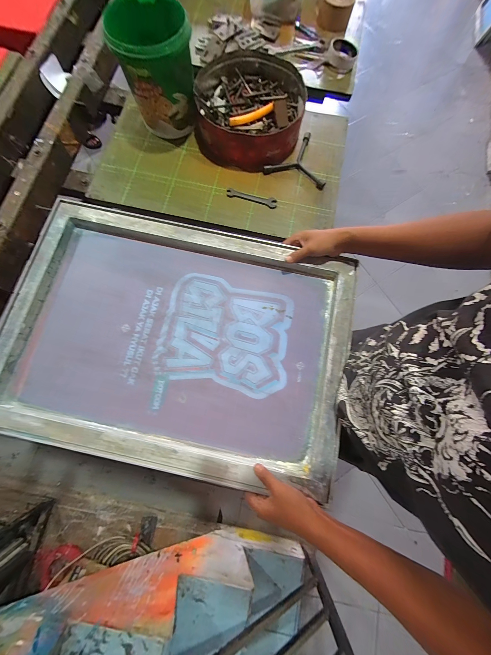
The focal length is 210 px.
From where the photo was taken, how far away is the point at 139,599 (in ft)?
2.377

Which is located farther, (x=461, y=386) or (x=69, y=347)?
(x=69, y=347)

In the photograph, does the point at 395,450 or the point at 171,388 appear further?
the point at 171,388

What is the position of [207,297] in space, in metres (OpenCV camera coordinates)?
(-0.081, -0.065, 0.464)

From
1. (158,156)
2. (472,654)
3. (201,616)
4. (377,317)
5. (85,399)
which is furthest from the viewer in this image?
(377,317)

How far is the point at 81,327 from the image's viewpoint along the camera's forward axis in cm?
43.7

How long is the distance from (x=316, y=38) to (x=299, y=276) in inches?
29.37

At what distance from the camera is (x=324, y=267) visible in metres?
0.457

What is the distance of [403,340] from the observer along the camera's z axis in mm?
308

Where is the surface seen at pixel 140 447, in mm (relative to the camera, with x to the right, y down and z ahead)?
(-186, 211, 378)

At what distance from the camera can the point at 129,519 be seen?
1100 mm

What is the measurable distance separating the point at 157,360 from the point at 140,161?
1.617ft

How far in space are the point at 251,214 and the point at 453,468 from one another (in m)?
0.544

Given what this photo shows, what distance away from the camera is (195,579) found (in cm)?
84.2

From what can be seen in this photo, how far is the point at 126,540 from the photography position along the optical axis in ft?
3.426

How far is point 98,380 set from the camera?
421 millimetres

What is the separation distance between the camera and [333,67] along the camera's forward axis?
601 mm

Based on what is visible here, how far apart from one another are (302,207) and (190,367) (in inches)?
18.01

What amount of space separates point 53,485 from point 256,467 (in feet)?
4.807

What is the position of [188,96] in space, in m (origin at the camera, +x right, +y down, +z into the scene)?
(-0.129, -0.526, 0.488)

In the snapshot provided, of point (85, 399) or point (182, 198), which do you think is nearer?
point (85, 399)

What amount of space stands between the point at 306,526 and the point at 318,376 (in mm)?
235

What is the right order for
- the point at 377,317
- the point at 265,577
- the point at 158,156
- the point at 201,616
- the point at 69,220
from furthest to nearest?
the point at 377,317, the point at 265,577, the point at 201,616, the point at 158,156, the point at 69,220
